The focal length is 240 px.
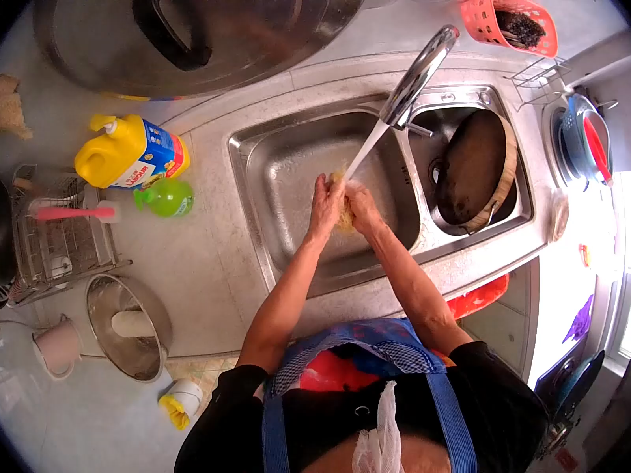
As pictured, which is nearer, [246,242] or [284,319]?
[284,319]

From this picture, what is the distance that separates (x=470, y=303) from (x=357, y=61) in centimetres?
75.1

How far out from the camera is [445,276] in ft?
1.625

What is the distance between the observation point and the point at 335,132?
68.7 centimetres

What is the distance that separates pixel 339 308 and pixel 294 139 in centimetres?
47.4

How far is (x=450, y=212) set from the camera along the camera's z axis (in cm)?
55.9

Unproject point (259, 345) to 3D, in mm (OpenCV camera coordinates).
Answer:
(-86, 165, 335)

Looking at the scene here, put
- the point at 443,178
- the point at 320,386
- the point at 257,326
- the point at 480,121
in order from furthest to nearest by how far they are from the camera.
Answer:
the point at 443,178
the point at 480,121
the point at 257,326
the point at 320,386

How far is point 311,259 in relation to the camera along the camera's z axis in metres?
0.399

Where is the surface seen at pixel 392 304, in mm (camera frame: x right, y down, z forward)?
(168, 151, 502)

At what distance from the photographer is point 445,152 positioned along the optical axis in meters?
0.641

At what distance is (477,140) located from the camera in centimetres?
47.5

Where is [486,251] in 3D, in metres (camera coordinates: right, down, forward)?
(0.423, 0.037, 0.493)

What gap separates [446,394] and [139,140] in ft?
1.766

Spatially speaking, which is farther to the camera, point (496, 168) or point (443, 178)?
point (443, 178)

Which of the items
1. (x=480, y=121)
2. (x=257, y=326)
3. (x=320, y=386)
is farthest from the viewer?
(x=480, y=121)

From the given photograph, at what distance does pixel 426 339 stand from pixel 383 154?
18.38 inches

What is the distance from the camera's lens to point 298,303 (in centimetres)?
39.2

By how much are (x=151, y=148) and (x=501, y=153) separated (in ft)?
2.214

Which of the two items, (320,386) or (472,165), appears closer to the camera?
(320,386)

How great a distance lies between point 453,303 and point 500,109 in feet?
2.041

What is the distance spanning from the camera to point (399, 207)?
2.022 ft

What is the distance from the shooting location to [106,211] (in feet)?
1.339
